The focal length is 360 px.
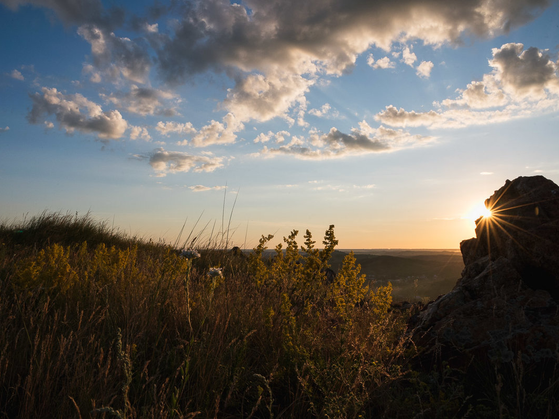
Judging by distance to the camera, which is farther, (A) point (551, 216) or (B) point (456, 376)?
(A) point (551, 216)

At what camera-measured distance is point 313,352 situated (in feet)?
9.70

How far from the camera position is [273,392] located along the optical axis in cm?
267

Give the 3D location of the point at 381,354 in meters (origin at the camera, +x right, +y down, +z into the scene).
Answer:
(0.85, 1.21, 3.01)

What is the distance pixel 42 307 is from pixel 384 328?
3070 mm

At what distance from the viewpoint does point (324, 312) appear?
4187 mm

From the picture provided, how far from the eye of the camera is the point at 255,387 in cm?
260

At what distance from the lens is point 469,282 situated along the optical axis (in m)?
3.76

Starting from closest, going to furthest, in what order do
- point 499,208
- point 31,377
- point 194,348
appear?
point 31,377 < point 194,348 < point 499,208

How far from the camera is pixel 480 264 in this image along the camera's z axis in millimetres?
3951

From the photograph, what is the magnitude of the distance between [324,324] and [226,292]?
1401 millimetres

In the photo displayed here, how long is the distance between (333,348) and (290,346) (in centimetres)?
53

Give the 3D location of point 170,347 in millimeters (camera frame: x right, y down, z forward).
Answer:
(-893, 1126, 2899)

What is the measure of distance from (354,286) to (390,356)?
2.41 ft

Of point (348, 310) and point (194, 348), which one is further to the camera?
point (348, 310)

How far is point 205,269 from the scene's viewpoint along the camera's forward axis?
709cm

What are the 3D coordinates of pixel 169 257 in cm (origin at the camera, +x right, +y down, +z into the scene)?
(-132, 57, 424)

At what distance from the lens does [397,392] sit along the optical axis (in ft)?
8.94

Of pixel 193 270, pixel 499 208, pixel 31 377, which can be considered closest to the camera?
pixel 31 377

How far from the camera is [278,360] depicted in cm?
284

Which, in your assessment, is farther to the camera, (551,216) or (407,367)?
(551,216)

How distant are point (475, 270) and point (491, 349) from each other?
113 cm

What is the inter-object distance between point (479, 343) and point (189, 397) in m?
2.41
